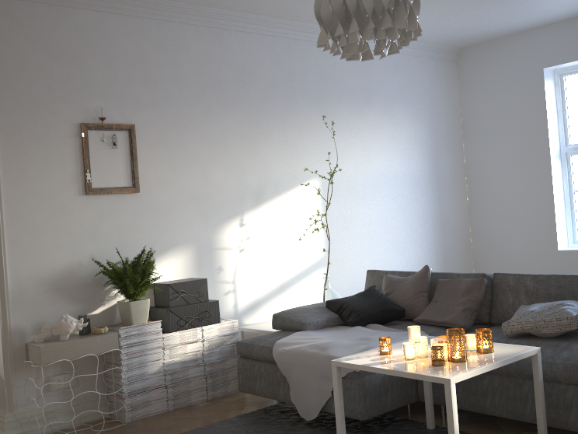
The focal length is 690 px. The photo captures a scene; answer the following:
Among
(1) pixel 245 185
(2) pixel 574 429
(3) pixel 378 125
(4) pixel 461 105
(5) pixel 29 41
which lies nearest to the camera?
(2) pixel 574 429

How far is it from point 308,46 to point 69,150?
2.38m

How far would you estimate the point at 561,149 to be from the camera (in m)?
6.71

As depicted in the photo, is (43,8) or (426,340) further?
(43,8)

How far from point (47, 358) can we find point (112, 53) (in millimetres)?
2048

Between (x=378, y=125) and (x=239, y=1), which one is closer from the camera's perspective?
(x=239, y=1)

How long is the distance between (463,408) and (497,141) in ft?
12.6

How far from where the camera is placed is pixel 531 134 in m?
6.71

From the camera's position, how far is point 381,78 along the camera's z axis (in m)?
6.46

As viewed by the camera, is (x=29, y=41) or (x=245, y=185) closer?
(x=29, y=41)

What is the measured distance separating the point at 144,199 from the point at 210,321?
3.13ft

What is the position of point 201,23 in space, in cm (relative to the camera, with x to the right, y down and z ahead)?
(-65, -144, 509)

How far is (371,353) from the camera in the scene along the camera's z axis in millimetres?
3423

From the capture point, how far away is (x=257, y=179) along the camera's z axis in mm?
5396

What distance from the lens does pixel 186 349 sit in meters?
4.58

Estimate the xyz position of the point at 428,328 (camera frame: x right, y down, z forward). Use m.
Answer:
(0.88, 0.71, 4.43)

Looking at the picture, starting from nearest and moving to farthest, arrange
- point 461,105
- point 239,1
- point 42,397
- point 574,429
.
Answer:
point 574,429 < point 42,397 < point 239,1 < point 461,105

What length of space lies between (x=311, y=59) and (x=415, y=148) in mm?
1520

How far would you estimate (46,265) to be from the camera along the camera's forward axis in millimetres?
4224

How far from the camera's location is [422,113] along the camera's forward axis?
6840mm

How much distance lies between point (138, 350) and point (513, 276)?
7.94ft

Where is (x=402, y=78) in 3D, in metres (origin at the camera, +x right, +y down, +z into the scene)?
(1.09, -1.33, 6.67)

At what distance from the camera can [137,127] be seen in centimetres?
470
